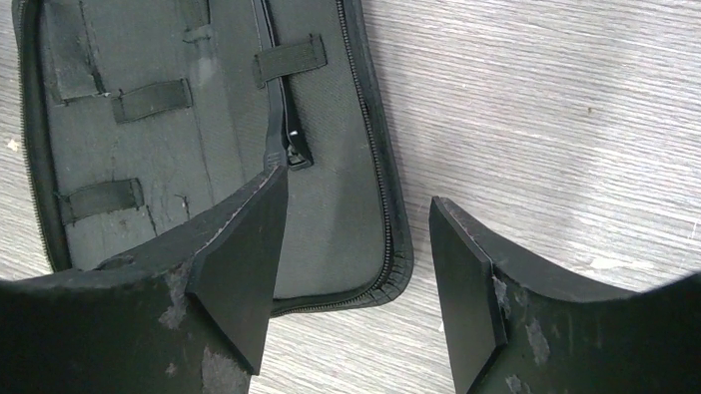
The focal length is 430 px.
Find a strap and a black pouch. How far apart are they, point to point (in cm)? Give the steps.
Strap: pixel (104, 197), depth ≈ 23.2 cm
Black pouch: pixel (198, 78), depth ≈ 24.2 cm
Difference in the image plane ≈ 8.2 cm
Depth difference = 24.2 − 23.2 = 1.0 cm
Straight-line distance = √(difference in the image plane² + depth difference²) = √(8.2² + 1.0²) = 8.3 cm
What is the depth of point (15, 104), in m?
0.277
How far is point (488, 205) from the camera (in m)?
0.217
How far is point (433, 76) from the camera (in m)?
0.222
